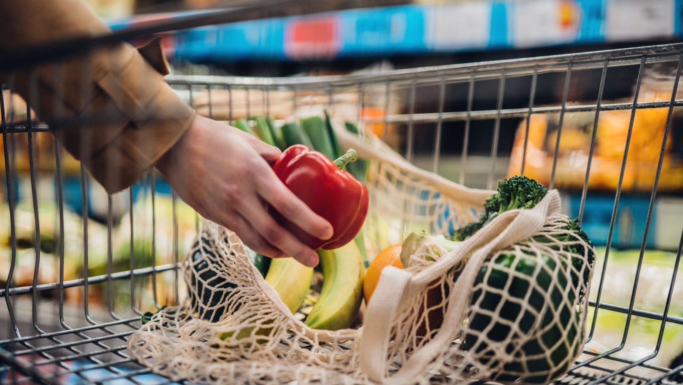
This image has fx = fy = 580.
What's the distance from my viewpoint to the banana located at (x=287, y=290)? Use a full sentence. From the viewpoint of this photo, the banana located at (x=287, y=290) is 20.2 inches away.
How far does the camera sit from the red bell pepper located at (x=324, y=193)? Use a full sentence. The distance from the camera to the red bell pepper located at (x=324, y=193) is 18.1 inches.
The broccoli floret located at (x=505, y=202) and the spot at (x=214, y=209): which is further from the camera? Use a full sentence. When the broccoli floret located at (x=505, y=202) and the spot at (x=214, y=209) are compared by camera distance, the farther is the broccoli floret located at (x=505, y=202).
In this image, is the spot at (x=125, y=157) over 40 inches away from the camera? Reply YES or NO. NO
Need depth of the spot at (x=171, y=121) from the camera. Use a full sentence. As far as I can tell, the spot at (x=171, y=121) is 15.7 inches from the camera.
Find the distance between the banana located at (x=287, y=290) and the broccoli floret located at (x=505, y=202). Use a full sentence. The vector from the banana located at (x=287, y=290) to the broccoli floret located at (x=505, y=202) has a length of 8.0 inches.
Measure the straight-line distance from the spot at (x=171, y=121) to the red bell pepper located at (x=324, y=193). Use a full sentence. The red bell pepper located at (x=324, y=193) lies at a distance from the spot at (x=171, y=121) of about 5.1 inches.
